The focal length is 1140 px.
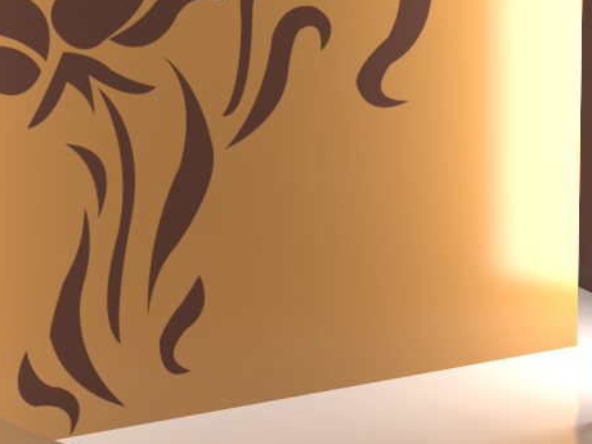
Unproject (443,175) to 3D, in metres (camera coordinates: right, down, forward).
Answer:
(0.51, -0.16, 3.98)

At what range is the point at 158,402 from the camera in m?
3.78

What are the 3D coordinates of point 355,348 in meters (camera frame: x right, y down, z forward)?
(0.21, 0.43, 4.01)

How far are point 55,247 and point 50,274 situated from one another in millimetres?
87

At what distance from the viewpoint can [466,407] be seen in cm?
385

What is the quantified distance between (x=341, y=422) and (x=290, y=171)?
0.83m

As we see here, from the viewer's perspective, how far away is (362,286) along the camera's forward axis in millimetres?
3961

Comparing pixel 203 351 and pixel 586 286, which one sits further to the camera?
pixel 586 286

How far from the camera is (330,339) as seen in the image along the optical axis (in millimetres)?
3962

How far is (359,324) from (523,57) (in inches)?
43.0

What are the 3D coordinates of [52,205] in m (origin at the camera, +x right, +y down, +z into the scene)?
(-0.75, -0.05, 3.49)

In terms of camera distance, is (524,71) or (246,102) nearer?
(246,102)

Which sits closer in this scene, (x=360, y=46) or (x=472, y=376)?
(x=360, y=46)

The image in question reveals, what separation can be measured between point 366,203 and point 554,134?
29.9 inches

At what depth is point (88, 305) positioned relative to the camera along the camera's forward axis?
3.61 meters

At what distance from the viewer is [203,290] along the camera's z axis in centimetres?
375

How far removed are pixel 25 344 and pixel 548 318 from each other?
1.91 m

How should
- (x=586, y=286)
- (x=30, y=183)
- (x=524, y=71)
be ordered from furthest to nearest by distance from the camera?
(x=586, y=286) > (x=524, y=71) > (x=30, y=183)

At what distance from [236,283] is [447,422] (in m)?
0.81

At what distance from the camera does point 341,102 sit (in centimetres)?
377

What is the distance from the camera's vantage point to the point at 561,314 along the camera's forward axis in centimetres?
430

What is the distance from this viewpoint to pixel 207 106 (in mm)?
3603

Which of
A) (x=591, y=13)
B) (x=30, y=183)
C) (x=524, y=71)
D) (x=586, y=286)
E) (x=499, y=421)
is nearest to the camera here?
(x=30, y=183)
